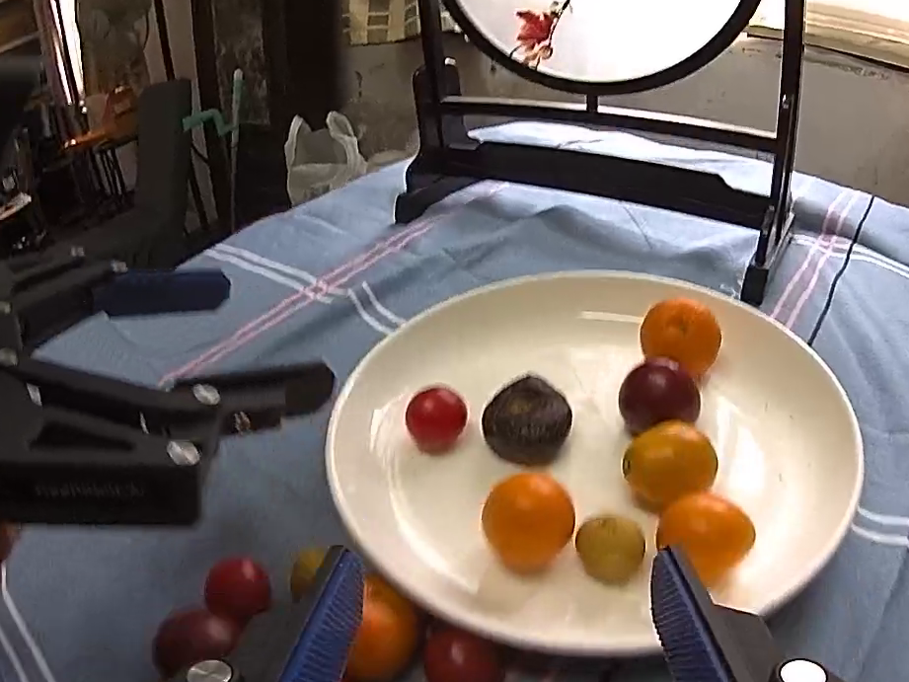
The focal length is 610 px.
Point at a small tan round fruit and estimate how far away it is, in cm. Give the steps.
Location: (612, 548)
Endpoints: (594, 577), (624, 517)
Size in the image = sqrt((624 - 594)**2 + (577 - 517)**2) = 67 px
Physical size ~ 2.7 cm
Depth = focal length * physical size / size in the image = 610 * 2.7 / 67 = 24.6 cm
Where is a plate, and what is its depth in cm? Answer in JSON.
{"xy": [777, 418], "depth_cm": 30.2}
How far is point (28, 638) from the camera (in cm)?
21.3
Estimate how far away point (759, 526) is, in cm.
25.2
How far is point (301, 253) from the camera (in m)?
0.51
